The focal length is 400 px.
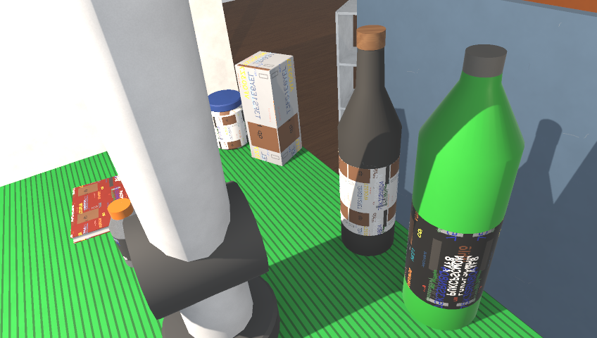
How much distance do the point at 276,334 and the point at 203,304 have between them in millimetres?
110

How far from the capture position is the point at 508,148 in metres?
0.323

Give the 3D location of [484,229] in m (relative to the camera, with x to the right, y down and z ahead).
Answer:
(0.171, 0.056, 0.366)

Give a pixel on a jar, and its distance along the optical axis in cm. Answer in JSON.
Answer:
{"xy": [228, 119], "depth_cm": 76.9}

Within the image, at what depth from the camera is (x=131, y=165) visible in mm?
269

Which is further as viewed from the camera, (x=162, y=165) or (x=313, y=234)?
(x=313, y=234)

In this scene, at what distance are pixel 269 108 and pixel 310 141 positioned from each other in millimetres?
1417

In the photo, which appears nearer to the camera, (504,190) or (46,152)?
(504,190)

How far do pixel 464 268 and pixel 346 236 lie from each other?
0.192 metres

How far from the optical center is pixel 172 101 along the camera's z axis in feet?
0.800

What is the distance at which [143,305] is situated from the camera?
52.2 cm

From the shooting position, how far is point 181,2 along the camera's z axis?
0.734 feet

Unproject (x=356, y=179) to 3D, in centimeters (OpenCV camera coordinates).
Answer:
(7.1, 1.3, 48.5)

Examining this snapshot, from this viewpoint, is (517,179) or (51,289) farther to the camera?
(517,179)

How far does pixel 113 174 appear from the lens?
78.0 centimetres

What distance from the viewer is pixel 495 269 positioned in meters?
0.953

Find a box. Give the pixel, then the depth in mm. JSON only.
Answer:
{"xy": [270, 105], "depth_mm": 682}

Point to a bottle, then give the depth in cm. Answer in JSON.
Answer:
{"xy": [461, 193], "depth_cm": 34.3}

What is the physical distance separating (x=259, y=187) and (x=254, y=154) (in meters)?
0.096

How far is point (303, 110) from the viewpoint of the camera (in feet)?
7.868
